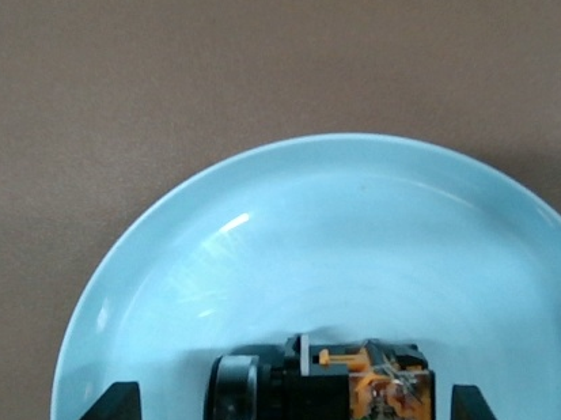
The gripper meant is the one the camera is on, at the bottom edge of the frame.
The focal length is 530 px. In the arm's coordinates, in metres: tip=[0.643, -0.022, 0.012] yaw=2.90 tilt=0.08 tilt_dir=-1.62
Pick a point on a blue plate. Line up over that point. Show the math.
Blue plate: at (338, 237)
Where the gripper would land: (295, 414)
Error right in the image ≈ 0.015 m
Error up in the image ≈ 0.055 m
Image right, in the arm's axes = (cos(yaw), sin(yaw)) = (cos(2.90), sin(2.90)) = (-0.971, 0.239)
Image up, in the arm's axes = (-sin(yaw), cos(yaw)) = (-0.239, -0.971)
Move = error right × image right + error up × image up = 0.015 × (-0.971, 0.239) + 0.055 × (-0.239, -0.971) = (-0.028, -0.050) m
New position = tip + move = (0.643, -0.022) + (-0.028, -0.050) = (0.615, -0.072) m
Length of the move = √((-0.028)² + (-0.050)²) = 0.057 m
Lined up before moving (within 0.02 m)? 0.057 ≥ 0.02, so no
